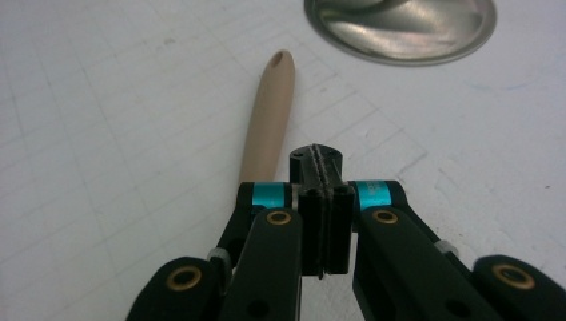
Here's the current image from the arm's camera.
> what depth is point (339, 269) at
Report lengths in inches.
3.1 in
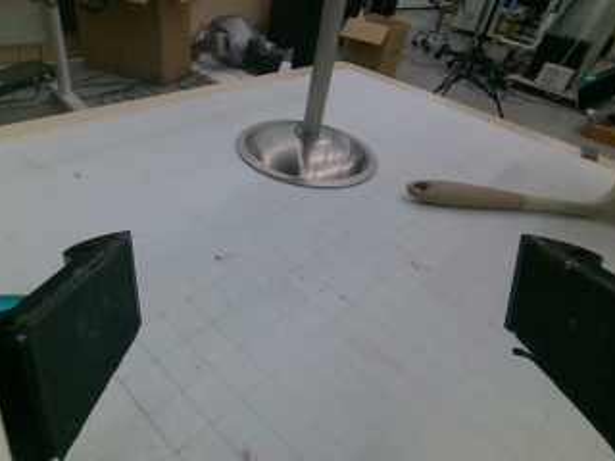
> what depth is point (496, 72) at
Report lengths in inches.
126.3 in
